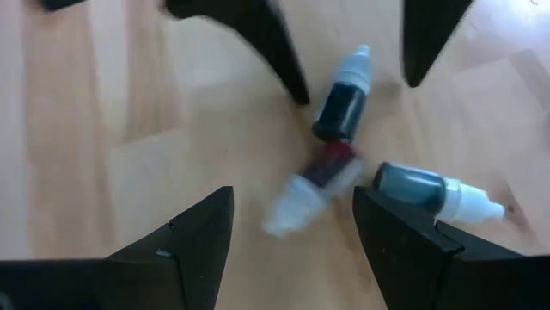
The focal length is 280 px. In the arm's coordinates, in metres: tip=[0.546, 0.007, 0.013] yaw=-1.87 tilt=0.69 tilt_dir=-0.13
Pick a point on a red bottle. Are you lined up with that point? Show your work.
Red bottle: pixel (322, 176)
Where the gripper would land if lowered straight down: (301, 202)
Error right in the picture ≈ 0.008 m
Error up in the picture ≈ 0.010 m
Picture right, in the arm's axes = (cos(yaw), sin(yaw)) = (cos(-1.87), sin(-1.87)) = (-0.295, -0.956)
Picture up, in the arm's axes = (-sin(yaw), cos(yaw)) = (0.956, -0.295)
Move = error right · picture right + error up · picture up = 0.008 · (-0.295, -0.956) + 0.010 · (0.956, -0.295) = (0.007, -0.011) m
Goal = tip + move = (0.546, 0.007) + (0.007, -0.011) = (0.553, -0.004) m
Distance to move = √(0.007² + (-0.011)²) = 0.013 m
Lined up (within 0.02 m)? 0.013 < 0.02, so yes
